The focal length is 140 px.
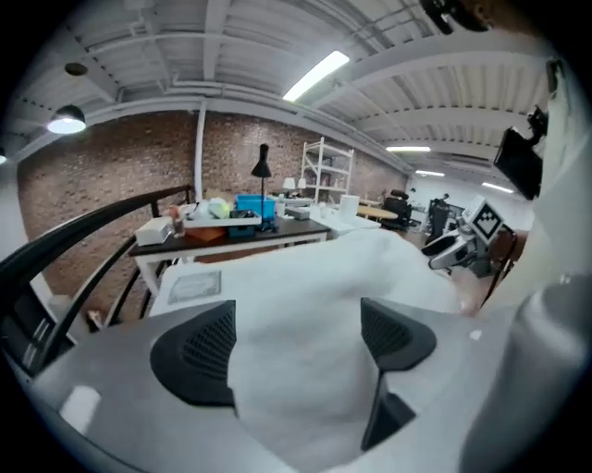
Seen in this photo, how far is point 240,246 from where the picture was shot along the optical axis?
2.291 feet

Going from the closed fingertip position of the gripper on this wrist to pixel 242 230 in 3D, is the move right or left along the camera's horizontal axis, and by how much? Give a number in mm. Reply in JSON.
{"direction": "left", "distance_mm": 306}

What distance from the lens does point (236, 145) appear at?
226.3 cm

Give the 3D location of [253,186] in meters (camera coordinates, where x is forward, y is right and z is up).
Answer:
(2.691, -0.930, 0.944)

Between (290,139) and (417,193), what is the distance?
5.27 metres

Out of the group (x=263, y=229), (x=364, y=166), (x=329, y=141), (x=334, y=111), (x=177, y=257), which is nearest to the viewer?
(x=177, y=257)

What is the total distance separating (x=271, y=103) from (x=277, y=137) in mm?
678

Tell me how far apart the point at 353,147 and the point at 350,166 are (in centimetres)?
119.7

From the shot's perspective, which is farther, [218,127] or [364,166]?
[364,166]

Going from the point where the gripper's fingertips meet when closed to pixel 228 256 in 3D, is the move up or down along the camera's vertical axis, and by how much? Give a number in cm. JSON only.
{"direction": "down", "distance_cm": 29.8}

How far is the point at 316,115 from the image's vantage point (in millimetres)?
2386

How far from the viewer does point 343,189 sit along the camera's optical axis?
3.09m

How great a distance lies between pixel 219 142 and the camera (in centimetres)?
209.9

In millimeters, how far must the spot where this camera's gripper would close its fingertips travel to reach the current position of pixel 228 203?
791

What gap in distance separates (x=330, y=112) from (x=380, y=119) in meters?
1.20

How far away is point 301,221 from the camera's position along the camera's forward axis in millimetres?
1093

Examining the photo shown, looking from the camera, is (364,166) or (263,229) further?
(364,166)

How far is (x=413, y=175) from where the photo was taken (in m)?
4.65

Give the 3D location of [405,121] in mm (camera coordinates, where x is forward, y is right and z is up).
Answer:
(2031, 2218, 2333)

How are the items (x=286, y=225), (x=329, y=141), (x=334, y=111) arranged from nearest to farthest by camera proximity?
(x=286, y=225) < (x=334, y=111) < (x=329, y=141)

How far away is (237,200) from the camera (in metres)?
1.01

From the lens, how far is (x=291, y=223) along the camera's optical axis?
102.8 centimetres

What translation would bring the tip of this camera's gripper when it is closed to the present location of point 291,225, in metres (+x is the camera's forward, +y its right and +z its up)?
(0.866, -0.063, 0.099)

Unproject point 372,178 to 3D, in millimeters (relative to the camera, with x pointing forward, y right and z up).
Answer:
(4363, 2516, 1866)

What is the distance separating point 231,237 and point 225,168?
7.512 feet

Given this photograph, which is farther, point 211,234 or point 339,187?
point 339,187

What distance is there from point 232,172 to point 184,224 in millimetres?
2299
